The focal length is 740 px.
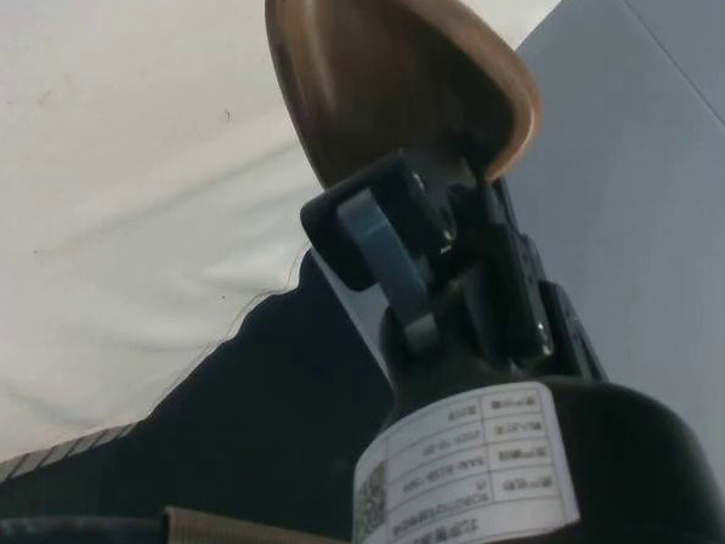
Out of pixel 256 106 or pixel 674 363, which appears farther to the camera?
pixel 674 363

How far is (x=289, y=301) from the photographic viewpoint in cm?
153.4

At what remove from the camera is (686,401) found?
1.206m

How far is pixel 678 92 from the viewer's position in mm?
1123

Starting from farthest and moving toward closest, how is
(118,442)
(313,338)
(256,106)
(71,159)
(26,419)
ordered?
1. (313,338)
2. (118,442)
3. (26,419)
4. (256,106)
5. (71,159)

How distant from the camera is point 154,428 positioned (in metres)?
1.365

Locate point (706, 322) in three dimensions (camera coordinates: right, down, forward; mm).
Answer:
(544, 80, 1171)

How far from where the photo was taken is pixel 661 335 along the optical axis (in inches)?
47.06

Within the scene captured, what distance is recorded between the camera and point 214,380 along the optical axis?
143.9 centimetres

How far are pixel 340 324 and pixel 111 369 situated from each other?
75.5 cm

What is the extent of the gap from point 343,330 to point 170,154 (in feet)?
3.429

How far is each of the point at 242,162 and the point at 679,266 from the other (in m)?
0.846

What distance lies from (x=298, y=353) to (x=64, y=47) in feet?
3.819

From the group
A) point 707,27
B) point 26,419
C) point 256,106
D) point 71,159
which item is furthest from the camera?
point 707,27

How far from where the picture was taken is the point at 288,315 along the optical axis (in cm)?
152.4

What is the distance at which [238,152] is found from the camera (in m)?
0.546

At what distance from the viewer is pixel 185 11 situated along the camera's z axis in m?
0.391

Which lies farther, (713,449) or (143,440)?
(143,440)

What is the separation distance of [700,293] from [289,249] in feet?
2.368

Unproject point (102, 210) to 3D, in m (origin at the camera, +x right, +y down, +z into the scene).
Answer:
(-0.179, -0.042, 0.514)

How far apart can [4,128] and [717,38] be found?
3.388 ft

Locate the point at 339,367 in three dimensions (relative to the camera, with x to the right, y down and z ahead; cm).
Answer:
(-4.7, 19.4, 149.7)

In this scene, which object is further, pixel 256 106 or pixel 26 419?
pixel 26 419
